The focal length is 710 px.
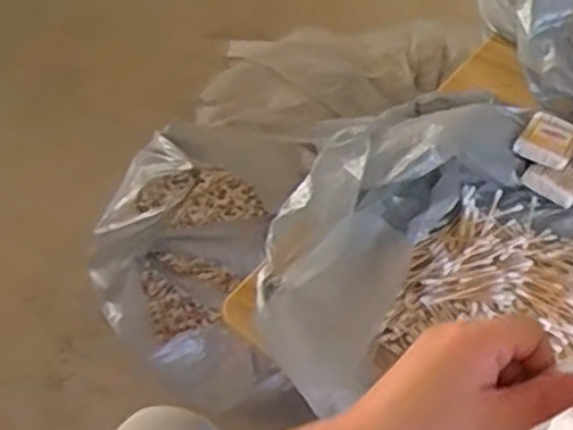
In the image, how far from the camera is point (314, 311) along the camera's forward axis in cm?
62.5

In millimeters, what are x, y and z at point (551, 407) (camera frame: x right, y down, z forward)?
(132, 96, 348)

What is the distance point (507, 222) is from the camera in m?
0.691

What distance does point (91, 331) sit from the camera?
131.4 centimetres

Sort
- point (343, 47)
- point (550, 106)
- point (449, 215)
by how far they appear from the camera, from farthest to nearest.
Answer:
1. point (343, 47)
2. point (550, 106)
3. point (449, 215)

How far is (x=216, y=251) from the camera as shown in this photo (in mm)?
1034

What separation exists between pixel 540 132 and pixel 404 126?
152mm

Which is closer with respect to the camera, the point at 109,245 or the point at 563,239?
the point at 563,239

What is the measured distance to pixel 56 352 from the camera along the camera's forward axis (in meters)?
1.314

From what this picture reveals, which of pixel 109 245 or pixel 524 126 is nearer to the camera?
pixel 524 126

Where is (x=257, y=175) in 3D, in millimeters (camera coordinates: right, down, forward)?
(-48, -71, 1270)

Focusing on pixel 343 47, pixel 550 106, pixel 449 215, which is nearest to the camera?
pixel 449 215

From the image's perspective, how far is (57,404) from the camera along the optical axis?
130.9cm

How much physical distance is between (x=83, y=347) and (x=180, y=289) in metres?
0.271

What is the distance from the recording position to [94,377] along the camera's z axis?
131.9 centimetres

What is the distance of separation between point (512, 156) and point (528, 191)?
40mm

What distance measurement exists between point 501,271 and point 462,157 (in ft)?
0.375

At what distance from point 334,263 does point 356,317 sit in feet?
0.172

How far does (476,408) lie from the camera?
33.7 cm

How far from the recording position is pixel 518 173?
0.713 meters

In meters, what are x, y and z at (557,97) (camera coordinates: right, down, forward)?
(0.309, -0.134, 0.774)

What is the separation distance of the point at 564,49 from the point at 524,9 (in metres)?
0.063

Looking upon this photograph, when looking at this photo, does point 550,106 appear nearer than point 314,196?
No
